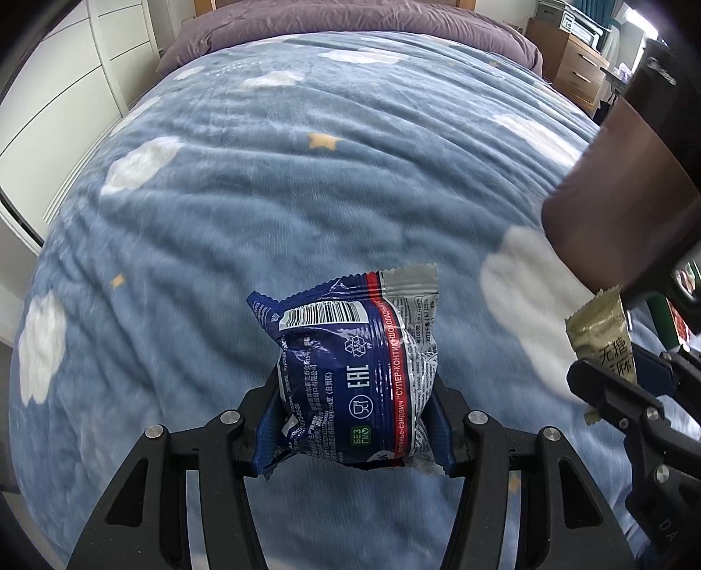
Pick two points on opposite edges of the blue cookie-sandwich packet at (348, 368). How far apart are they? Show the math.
Actual size ≈ 5.3 cm
Edge pixels: (277, 368), (436, 368)
Size in the image = 436 - 277 = 159 px
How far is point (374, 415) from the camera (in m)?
0.077
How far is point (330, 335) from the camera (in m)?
0.085
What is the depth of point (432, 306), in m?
0.098
